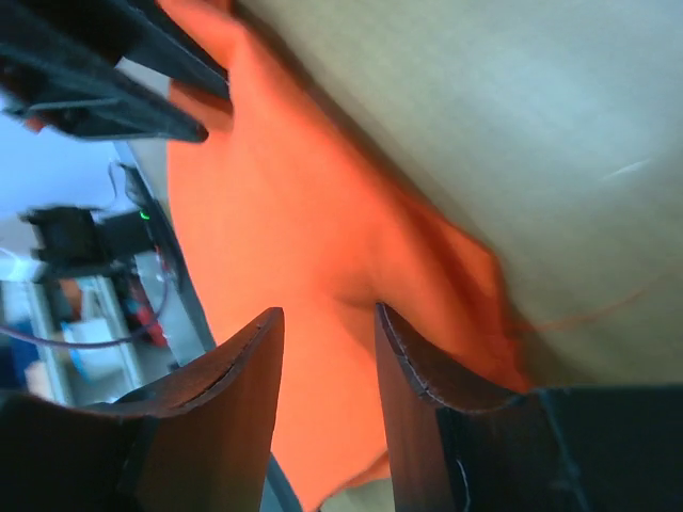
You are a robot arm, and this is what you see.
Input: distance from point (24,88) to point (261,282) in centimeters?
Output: 13.5 cm
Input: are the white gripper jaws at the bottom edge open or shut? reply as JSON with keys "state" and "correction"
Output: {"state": "open", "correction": "the jaws at the bottom edge are black, not white"}
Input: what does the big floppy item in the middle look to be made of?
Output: Some kind of fabric
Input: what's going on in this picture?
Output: An orange cloth lies on a grey-green surface between open black gripper jaws, with another black gripper at its far end and blurry equipment in the background on the left.
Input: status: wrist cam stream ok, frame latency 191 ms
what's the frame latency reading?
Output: 191 ms
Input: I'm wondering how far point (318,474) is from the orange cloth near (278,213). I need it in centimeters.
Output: 13.9 cm
